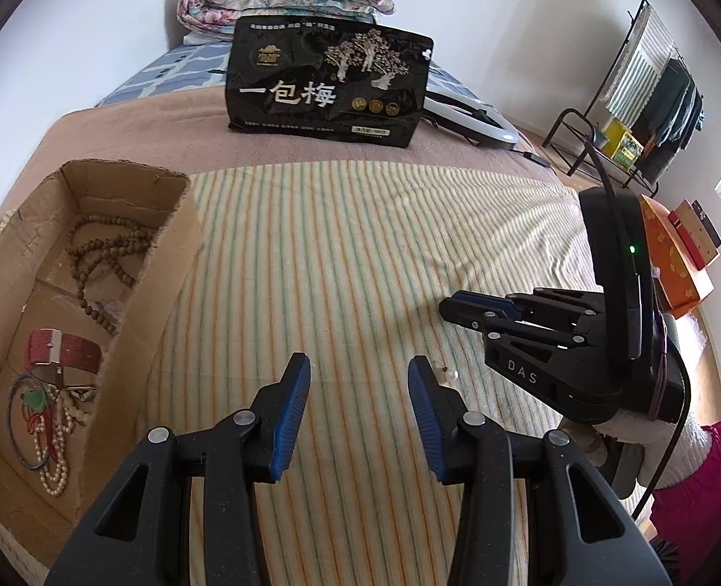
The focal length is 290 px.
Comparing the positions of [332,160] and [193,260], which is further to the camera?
[332,160]

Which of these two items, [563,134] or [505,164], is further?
[563,134]

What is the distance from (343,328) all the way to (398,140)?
0.26 meters

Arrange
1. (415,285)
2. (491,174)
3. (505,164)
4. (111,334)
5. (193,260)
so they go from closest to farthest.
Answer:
(111,334)
(193,260)
(415,285)
(491,174)
(505,164)

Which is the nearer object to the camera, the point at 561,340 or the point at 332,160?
the point at 561,340

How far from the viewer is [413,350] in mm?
195

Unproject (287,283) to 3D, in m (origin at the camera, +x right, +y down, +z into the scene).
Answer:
(-0.050, -0.006, 0.200)

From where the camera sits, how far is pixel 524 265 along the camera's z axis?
0.27 metres

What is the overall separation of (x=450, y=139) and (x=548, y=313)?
13.17 inches

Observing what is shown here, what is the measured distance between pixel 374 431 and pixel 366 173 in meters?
0.24

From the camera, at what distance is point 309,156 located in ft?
0.95

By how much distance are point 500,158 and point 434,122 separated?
12.5cm

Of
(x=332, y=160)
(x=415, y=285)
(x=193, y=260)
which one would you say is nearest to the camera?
(x=193, y=260)

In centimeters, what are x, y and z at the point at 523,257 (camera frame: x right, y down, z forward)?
(17.1, -3.6, 27.5)

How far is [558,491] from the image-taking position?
43 mm

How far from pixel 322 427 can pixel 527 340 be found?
126mm

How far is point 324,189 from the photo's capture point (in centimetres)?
26.1

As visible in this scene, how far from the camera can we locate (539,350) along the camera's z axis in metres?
0.14

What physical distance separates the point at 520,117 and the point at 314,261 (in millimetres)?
2141

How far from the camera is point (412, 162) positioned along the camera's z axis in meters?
0.33

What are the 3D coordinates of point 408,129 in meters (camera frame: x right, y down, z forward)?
(0.060, -0.203, 0.321)

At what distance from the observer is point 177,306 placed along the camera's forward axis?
172mm

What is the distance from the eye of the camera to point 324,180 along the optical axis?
0.27 metres
